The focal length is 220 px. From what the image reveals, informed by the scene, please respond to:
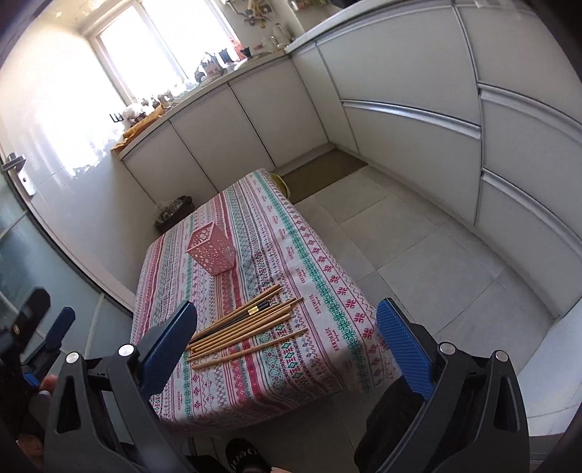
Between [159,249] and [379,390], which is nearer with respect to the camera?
[379,390]

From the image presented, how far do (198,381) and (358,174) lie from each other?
44.91 inches

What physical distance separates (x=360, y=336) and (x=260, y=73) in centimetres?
134.8

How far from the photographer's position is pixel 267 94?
110.8 centimetres

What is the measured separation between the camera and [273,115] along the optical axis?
1.195 m

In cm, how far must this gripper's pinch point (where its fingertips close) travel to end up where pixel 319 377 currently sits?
23.2

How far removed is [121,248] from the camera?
80.7 cm

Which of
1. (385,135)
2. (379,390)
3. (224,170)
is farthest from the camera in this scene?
(224,170)

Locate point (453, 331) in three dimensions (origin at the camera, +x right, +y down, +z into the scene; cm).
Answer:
(45.1, 24.4, 44.4)

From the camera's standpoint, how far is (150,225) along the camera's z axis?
3.686 feet

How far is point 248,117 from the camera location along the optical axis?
45.81 inches

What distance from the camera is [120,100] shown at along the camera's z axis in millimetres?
1226

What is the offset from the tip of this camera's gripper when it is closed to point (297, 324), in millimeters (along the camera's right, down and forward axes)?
(16, 95, 212)

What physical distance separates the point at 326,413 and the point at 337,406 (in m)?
0.034

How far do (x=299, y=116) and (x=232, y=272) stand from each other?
113.7 cm

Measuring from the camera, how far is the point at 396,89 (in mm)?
520

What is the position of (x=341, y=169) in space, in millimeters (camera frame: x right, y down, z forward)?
(320, -421, 1236)

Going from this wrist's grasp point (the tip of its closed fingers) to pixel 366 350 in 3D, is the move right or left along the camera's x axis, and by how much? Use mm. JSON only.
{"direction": "right", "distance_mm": 113}

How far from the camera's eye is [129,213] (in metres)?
0.975

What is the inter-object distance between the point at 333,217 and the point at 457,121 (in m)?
0.668

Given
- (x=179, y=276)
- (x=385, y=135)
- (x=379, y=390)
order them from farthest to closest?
(x=385, y=135) → (x=179, y=276) → (x=379, y=390)

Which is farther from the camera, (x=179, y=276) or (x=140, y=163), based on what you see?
(x=140, y=163)

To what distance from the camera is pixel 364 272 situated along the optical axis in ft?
2.347

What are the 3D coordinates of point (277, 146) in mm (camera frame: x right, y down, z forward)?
(-59, -592, 1322)

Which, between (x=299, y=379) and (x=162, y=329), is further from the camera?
(x=299, y=379)

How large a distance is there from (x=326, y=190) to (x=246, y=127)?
0.608m

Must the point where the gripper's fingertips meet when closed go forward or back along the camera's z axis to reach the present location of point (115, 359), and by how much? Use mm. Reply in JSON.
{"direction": "back", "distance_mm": 76}
